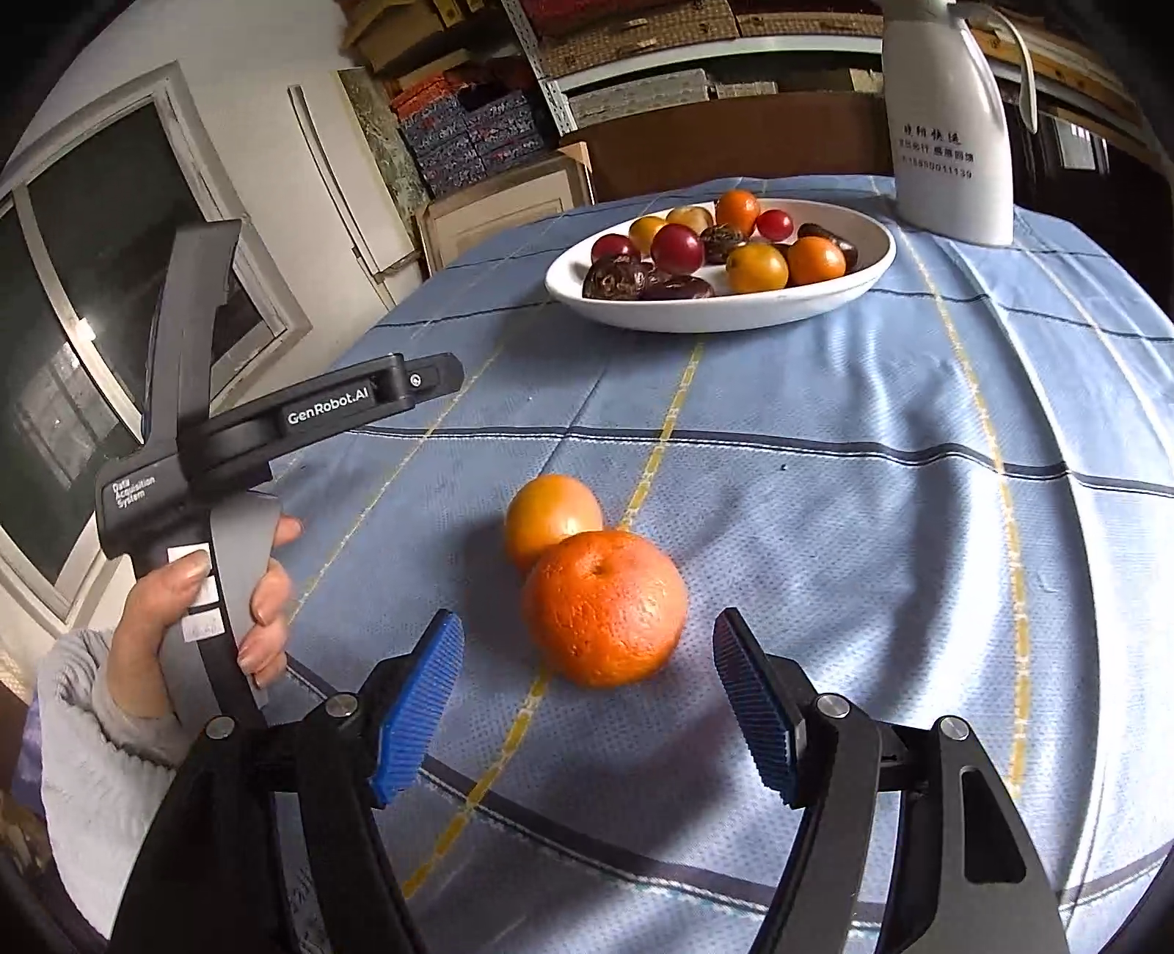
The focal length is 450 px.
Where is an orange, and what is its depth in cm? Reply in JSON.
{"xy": [605, 601], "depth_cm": 11.3}
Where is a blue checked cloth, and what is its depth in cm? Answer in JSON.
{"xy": [927, 481], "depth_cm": 13.9}
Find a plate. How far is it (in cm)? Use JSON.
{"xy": [760, 310], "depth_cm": 19.8}
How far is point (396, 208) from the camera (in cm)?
123.1
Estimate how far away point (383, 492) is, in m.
0.250
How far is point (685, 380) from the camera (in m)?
0.227
